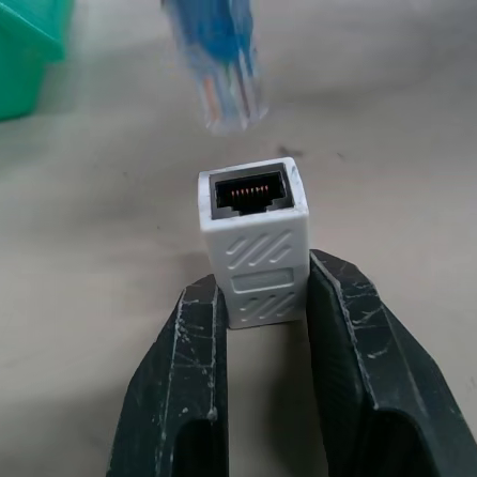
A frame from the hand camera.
1. Length of the white coupler (longest side), in cm?
approx. 3.6 cm
2. For this image, determine the depth of the white coupler. (in cm)
approx. 8.2 cm
3. Looking at the picture, what's the actual width of the white coupler, in cm?
approx. 1.9 cm
